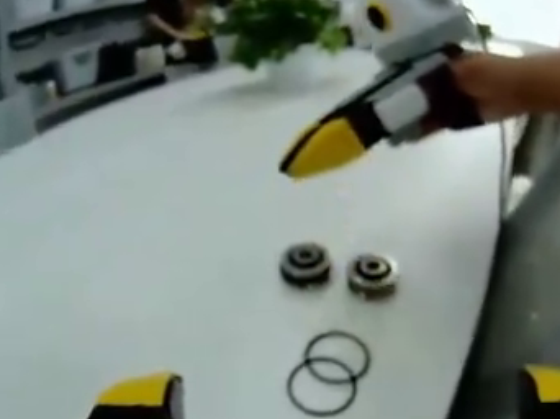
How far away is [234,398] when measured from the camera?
19.9 cm

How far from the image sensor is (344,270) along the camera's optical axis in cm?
29.2

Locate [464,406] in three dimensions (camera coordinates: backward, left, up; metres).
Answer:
(-0.177, -0.114, -0.130)

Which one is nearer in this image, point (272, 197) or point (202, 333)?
point (202, 333)

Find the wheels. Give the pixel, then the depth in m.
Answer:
(303,264), 0.277 m

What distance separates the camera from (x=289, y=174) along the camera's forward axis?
0.234 metres

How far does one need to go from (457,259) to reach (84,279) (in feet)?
1.200

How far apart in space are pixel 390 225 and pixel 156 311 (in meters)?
0.239

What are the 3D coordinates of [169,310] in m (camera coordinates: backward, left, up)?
(-0.271, 0.094, -0.081)

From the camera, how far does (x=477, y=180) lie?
412 mm

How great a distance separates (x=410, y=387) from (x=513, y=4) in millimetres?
5318

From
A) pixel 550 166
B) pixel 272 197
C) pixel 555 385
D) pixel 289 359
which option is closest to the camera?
pixel 555 385

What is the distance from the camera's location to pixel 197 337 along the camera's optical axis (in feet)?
0.803

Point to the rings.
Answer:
[326,375]

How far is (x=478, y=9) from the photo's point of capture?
12.251ft

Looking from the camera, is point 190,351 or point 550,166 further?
point 550,166

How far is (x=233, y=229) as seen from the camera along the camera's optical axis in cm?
36.3

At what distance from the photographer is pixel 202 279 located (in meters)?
0.301

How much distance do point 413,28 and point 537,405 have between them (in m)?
0.233
